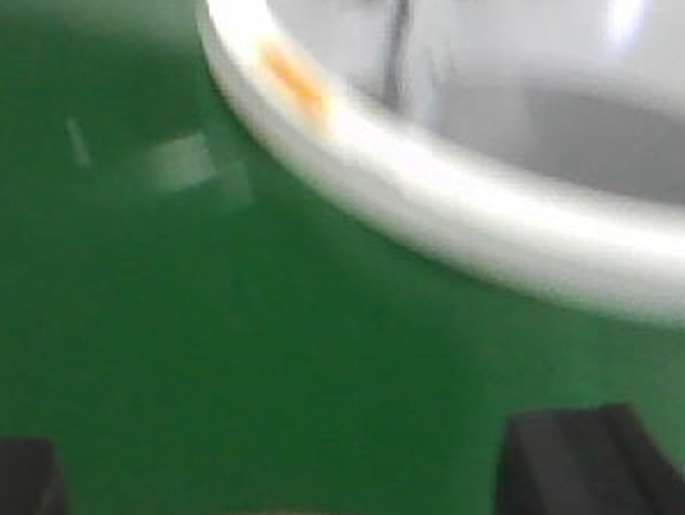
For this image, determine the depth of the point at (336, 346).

55.3 centimeters.

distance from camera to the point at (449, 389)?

54.2 centimeters.

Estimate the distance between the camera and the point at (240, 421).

50.6 centimeters.

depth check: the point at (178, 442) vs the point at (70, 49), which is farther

The point at (70, 49).

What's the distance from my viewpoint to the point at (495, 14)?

108.2 centimeters.

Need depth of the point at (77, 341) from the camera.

52.7 centimeters.

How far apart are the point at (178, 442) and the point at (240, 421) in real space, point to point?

3.0 centimeters.

